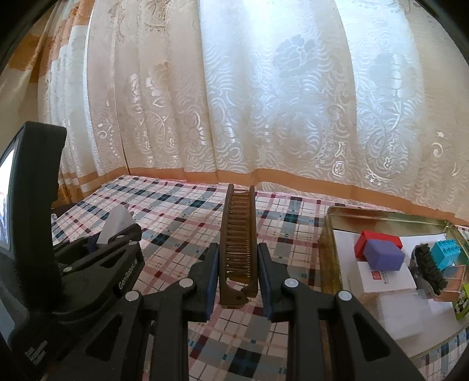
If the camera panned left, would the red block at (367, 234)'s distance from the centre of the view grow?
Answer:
yes
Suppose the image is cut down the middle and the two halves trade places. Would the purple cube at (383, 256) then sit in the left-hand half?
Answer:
yes
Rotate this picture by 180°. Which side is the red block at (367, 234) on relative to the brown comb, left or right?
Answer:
left
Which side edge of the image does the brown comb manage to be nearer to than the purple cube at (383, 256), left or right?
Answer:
left
